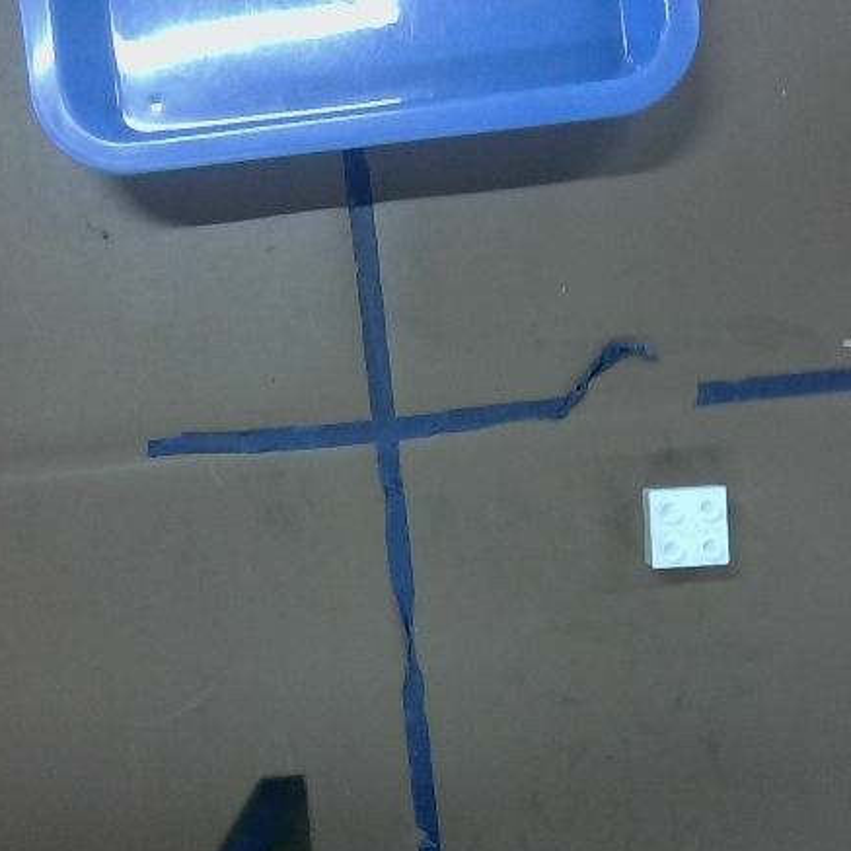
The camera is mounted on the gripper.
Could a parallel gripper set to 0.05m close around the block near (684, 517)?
Yes.
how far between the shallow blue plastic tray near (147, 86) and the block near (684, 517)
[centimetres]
Approximately 29cm.
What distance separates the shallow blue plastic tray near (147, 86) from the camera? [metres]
Estimated at 0.38m.
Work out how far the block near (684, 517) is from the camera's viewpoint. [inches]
Close to 14in.
